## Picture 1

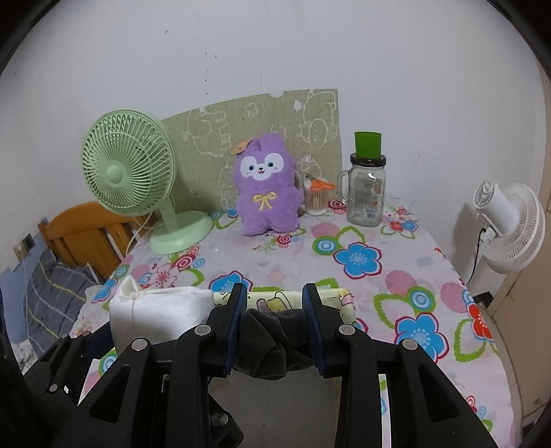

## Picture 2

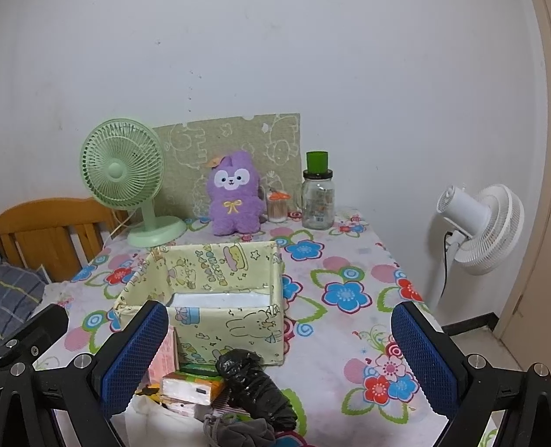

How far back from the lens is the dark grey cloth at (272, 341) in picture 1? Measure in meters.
The distance from the camera to the dark grey cloth at (272, 341) in picture 1 is 0.10 meters.
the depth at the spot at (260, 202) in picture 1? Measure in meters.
The estimated depth of the spot at (260, 202) in picture 1 from the camera is 0.41 meters.
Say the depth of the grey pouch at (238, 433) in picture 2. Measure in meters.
Along the camera's viewing axis, the grey pouch at (238, 433) in picture 2 is 0.17 meters out.
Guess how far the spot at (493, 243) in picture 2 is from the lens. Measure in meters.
The spot at (493, 243) in picture 2 is at a depth of 0.54 meters.
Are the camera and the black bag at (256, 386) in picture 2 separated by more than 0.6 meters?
no
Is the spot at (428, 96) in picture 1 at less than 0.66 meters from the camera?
yes
